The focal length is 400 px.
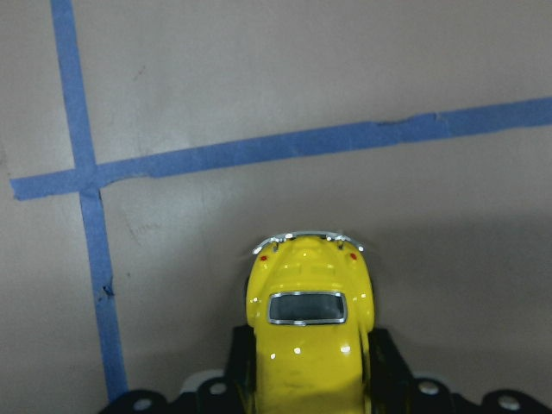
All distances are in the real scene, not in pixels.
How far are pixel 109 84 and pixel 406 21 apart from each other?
12.3 cm

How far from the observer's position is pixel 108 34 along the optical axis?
0.554 feet

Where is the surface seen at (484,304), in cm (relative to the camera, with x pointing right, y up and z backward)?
(7.6, -3.7, -14.9)

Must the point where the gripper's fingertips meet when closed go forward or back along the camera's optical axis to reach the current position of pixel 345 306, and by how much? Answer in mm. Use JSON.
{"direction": "back", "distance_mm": 24}

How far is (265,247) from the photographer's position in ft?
0.51

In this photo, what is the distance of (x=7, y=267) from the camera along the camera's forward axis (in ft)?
0.60

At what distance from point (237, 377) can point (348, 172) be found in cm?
8.3

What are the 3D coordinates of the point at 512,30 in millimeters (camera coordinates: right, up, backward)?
(84, 63, -143)

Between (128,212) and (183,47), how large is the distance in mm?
73

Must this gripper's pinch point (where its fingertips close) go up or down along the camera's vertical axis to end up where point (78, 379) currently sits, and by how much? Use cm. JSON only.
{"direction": "down", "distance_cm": 1.9}

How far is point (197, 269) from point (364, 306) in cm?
7.0

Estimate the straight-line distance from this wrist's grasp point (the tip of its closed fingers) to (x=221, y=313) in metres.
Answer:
0.04

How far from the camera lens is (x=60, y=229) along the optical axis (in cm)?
17.7

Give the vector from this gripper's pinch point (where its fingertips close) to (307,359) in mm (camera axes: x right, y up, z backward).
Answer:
(-3, 9, 30)

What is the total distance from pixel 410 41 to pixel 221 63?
0.241 feet

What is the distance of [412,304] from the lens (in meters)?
0.15

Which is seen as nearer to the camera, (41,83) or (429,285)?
(429,285)

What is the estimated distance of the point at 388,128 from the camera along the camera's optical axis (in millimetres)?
152

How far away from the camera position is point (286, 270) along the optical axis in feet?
0.47

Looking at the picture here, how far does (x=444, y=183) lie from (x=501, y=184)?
2.0 cm

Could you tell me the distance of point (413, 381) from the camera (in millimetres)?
115

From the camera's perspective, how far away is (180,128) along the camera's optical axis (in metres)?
0.17

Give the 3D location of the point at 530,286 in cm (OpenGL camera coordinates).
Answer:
(9.2, -3.0, -14.6)

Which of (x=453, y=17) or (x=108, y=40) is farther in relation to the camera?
(x=108, y=40)
